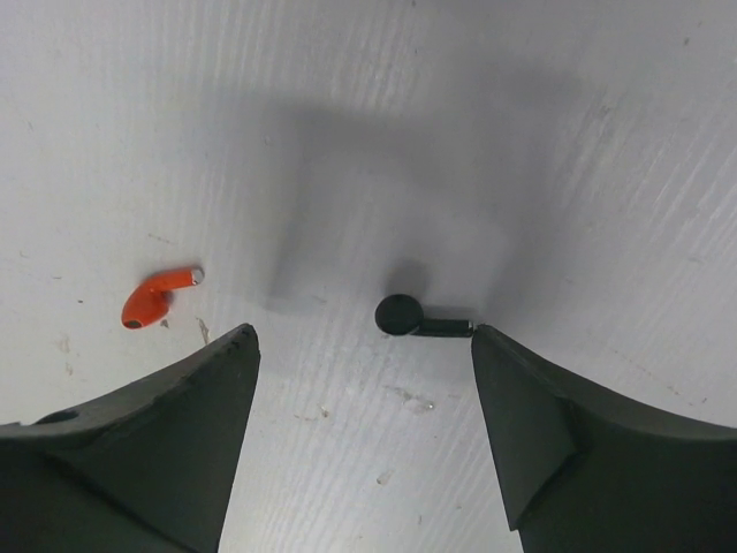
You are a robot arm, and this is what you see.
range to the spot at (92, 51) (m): 0.129
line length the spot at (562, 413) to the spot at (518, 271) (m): 0.065
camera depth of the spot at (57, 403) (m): 0.208
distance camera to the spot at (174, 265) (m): 0.160
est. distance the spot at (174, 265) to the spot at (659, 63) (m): 0.157
